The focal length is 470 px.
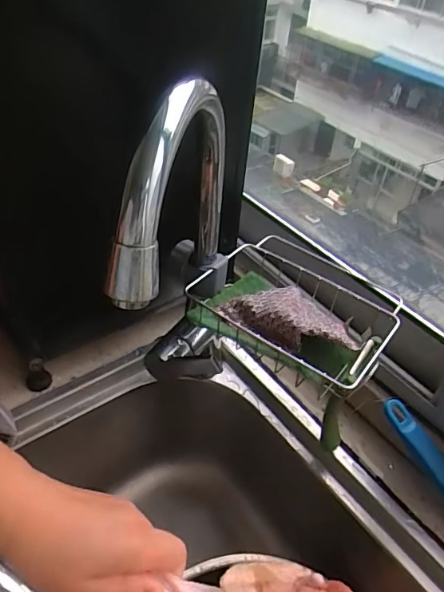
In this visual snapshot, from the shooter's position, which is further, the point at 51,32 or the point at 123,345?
the point at 123,345

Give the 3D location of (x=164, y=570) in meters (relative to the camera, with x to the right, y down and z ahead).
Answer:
(-0.037, 0.175, 0.300)

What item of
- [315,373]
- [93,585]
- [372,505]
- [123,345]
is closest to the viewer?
[93,585]

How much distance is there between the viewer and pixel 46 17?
40.6cm

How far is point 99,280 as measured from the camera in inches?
25.29

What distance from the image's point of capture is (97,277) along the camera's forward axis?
0.641 m

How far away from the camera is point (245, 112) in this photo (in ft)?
1.586

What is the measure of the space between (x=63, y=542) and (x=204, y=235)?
0.285 m

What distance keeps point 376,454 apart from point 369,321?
0.161 m

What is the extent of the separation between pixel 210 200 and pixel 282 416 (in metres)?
0.265

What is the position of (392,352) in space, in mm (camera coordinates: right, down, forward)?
(179, 59, 493)

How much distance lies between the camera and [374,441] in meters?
0.520

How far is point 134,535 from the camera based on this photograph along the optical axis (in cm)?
29.2

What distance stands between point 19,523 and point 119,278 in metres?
0.155

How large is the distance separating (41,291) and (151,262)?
409 mm

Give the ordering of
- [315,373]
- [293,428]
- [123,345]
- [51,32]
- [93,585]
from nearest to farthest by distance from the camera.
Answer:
[93,585] < [315,373] < [51,32] < [293,428] < [123,345]

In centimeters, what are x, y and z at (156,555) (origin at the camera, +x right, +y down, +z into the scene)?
(-4.1, 16.3, 29.5)

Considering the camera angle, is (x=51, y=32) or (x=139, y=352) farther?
(x=139, y=352)

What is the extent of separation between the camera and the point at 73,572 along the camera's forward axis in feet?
0.895

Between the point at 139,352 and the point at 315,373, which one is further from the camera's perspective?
the point at 139,352

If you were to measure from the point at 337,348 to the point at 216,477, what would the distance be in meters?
0.355

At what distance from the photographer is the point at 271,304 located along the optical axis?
44.3 centimetres

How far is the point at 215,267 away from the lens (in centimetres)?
46.9
